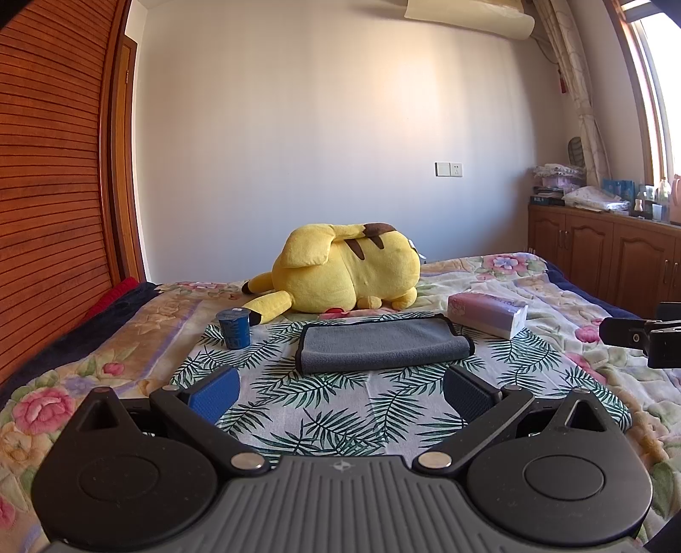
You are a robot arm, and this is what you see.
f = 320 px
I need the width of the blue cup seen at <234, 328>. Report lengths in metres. 0.056 m
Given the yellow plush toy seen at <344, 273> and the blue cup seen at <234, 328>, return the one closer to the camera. the blue cup
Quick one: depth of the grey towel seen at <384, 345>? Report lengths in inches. 21.3 in
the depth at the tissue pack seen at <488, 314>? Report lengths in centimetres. 56.0 cm
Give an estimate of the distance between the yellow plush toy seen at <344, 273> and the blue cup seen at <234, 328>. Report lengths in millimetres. 316 mm
